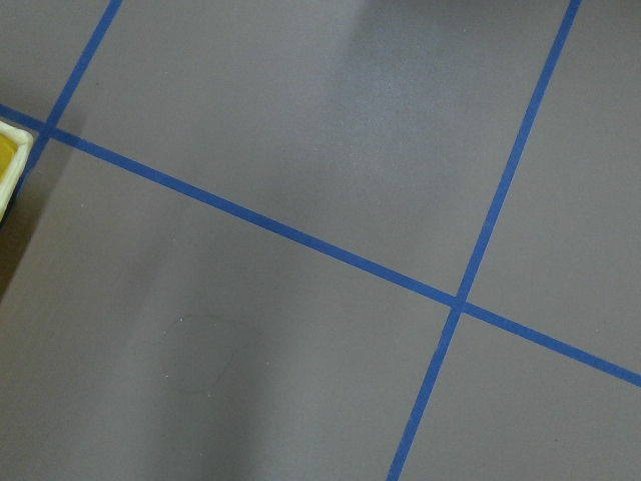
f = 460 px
depth reading for the spot at pixel <460, 216>: 42.8 cm
distance from camera to the spot at pixel <25, 294>: 39.6 cm
the spot at pixel <218, 433> camera distance: 39.4 cm
the spot at pixel <620, 429> depth value: 41.6 cm
the spot at pixel <590, 178> depth from viewpoint: 44.0 cm
